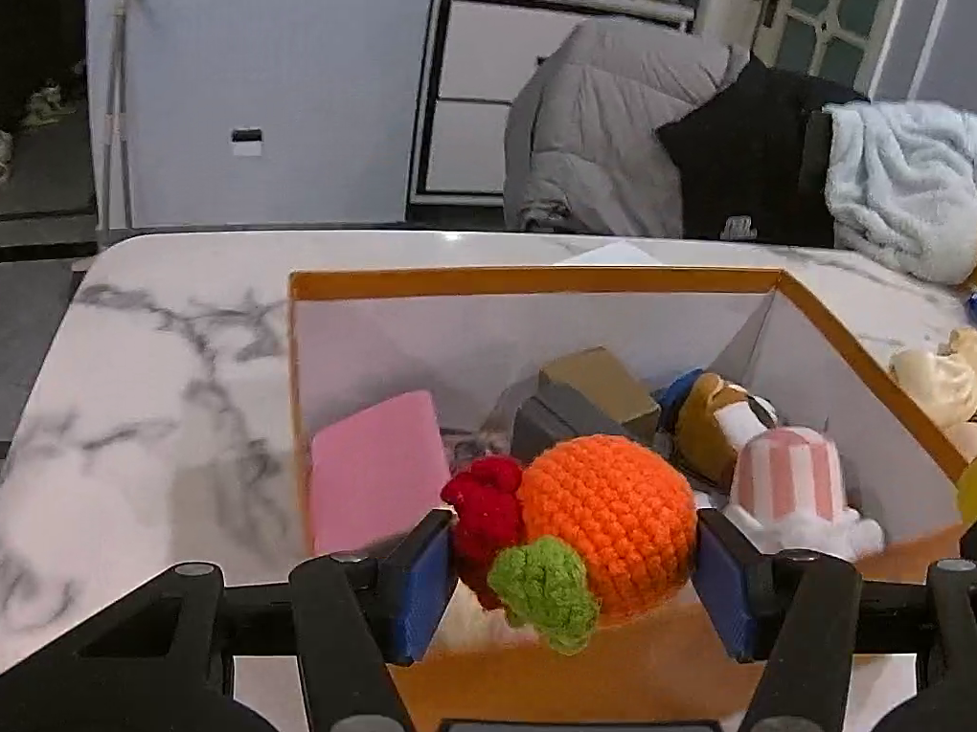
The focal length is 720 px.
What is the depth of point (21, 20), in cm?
214.6
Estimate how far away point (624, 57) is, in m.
1.005
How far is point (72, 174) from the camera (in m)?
2.085
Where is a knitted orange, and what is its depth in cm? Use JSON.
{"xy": [603, 494], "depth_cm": 13.3}
